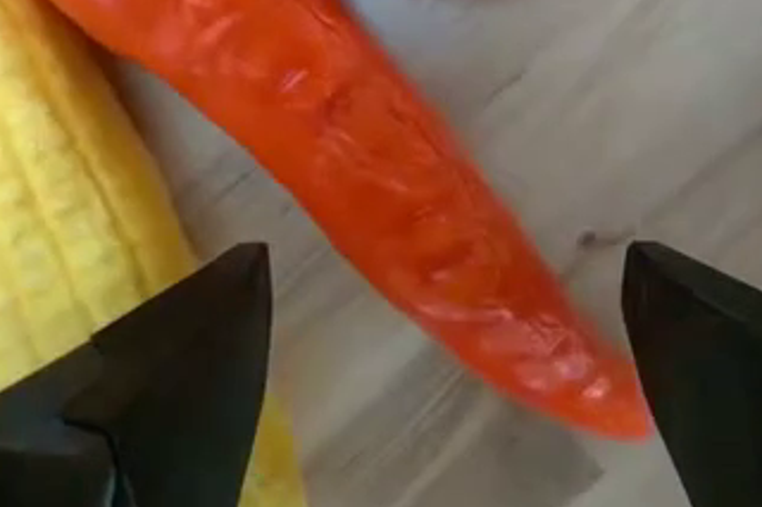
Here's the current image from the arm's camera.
For the long red-orange chili at (x=275, y=46) to reach the yellow corn cob at (x=36, y=165), which vertical direction in the image does it need to move?
=> down
Please say whether the long red-orange chili at (x=275, y=46) appears left or right of the yellow corn cob at (x=36, y=165) in the photo.
=> right
